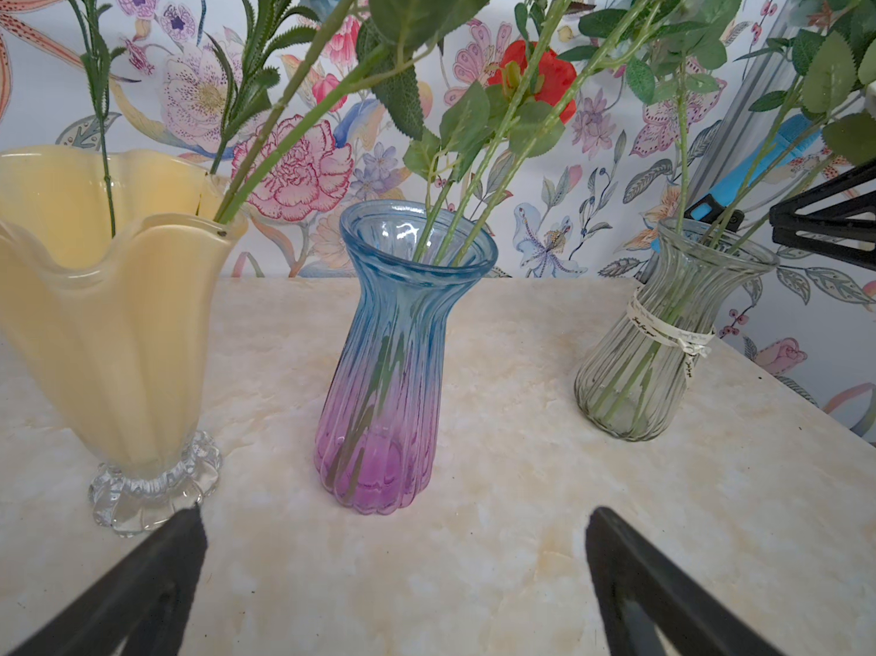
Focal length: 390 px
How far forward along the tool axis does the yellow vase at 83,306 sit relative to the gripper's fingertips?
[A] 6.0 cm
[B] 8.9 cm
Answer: [B]
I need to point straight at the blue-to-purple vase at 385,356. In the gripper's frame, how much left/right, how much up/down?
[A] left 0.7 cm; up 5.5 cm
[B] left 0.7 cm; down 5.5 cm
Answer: [B]
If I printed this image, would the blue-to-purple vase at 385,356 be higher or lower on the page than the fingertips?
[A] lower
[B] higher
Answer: [B]
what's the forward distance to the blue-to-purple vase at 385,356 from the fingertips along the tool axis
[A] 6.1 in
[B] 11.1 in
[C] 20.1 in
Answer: [A]
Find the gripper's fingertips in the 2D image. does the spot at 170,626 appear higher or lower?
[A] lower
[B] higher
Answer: [A]
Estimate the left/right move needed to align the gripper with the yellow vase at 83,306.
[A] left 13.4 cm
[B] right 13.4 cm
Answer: [A]
